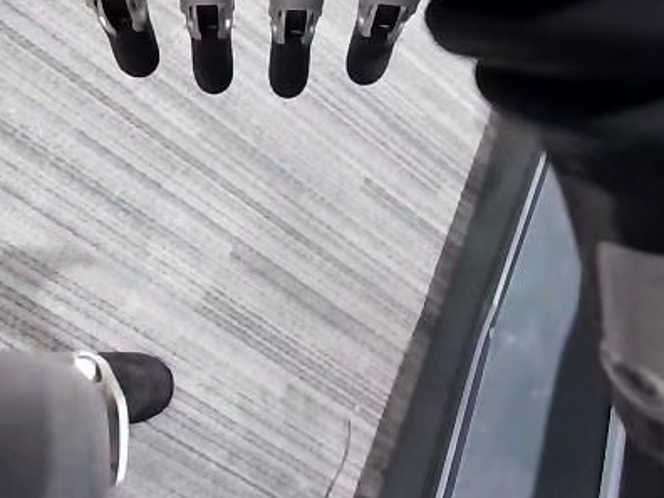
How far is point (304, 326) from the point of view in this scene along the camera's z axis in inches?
24.24

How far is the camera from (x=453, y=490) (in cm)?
50.8

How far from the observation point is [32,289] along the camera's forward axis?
476 mm

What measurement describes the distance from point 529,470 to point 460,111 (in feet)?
1.701

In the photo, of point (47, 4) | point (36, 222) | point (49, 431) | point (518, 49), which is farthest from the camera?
point (47, 4)

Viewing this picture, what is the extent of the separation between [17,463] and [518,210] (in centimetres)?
61.8

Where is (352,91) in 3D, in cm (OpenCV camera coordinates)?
(3.1, -22.8, 73.2)

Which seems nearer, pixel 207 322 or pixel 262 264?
pixel 207 322

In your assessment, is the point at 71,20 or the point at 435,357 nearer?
the point at 71,20

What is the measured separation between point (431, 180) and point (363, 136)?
0.126 meters

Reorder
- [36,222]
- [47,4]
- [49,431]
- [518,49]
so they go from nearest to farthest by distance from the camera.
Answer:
1. [518,49]
2. [49,431]
3. [36,222]
4. [47,4]

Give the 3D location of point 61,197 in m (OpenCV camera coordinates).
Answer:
(-0.281, -0.053, 0.503)

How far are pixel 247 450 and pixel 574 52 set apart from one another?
0.548 metres

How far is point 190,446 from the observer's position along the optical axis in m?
0.525

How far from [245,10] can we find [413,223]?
0.375 metres

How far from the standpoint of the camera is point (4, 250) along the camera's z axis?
469 mm

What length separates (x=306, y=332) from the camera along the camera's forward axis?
2.019ft

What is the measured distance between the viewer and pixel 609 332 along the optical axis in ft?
0.376

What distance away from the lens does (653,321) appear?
105 mm

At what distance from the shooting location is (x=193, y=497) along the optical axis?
51.9 centimetres

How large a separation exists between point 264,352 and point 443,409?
0.644 ft

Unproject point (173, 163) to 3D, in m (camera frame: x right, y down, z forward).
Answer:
(-0.183, -0.099, 0.573)

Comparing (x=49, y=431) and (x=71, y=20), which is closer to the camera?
(x=49, y=431)
